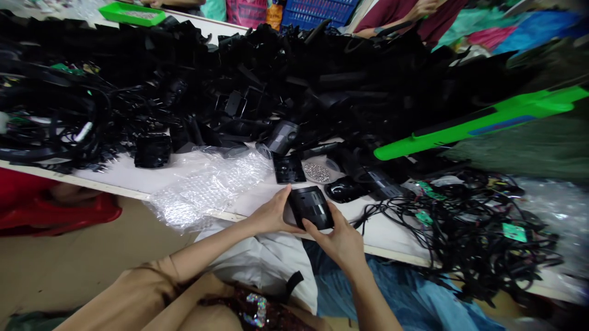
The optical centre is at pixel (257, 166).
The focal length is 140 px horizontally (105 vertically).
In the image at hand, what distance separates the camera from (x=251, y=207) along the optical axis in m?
0.354

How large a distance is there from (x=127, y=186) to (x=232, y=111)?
1.181ft

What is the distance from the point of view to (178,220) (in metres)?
0.301

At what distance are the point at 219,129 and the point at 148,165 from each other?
0.210 metres

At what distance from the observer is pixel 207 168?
0.370 meters

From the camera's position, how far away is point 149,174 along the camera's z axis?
1.193 ft

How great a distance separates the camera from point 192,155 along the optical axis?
0.369m

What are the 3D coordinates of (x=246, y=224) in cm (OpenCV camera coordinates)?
(-2.3, 15.7, 29.2)

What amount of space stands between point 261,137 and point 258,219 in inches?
10.54

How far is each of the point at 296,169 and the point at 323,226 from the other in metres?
0.181

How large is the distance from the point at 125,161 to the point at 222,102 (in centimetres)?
32.8

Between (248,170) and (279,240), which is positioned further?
(279,240)

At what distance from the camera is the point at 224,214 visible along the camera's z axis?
331 mm

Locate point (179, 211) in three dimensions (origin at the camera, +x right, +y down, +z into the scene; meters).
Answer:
(-0.168, 0.131, 0.309)

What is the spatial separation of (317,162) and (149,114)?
0.493 metres

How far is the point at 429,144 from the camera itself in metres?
0.220

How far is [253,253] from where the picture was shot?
17.13 inches

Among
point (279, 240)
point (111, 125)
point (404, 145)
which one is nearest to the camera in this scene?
point (404, 145)

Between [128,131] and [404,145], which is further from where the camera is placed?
[128,131]

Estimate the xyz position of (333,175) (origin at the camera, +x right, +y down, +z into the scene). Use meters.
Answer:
(0.213, 0.036, 0.406)

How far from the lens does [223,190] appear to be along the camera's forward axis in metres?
0.350

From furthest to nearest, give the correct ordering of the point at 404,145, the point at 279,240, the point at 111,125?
the point at 279,240, the point at 111,125, the point at 404,145

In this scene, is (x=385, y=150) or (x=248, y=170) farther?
(x=248, y=170)
